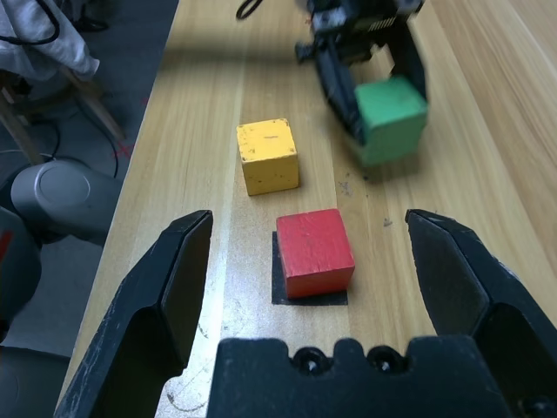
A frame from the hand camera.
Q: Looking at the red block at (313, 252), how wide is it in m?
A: 0.040 m.
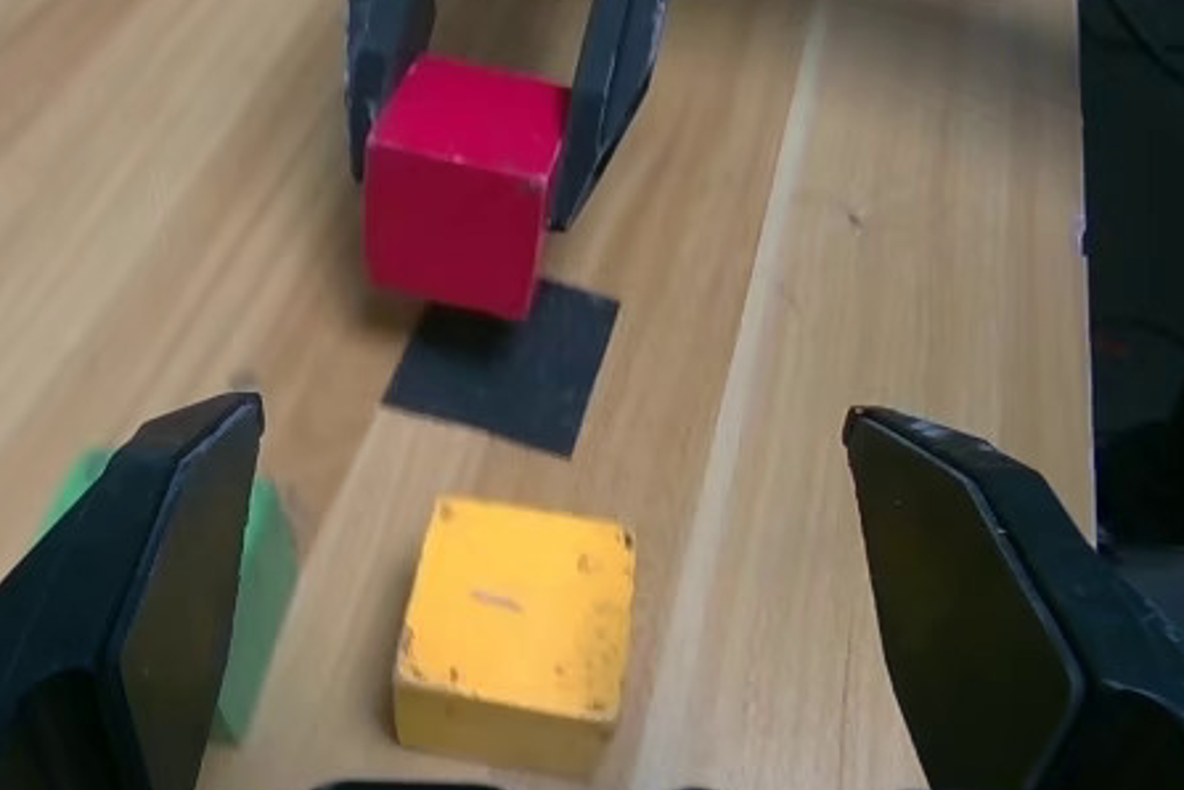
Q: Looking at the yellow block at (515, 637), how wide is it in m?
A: 0.040 m.
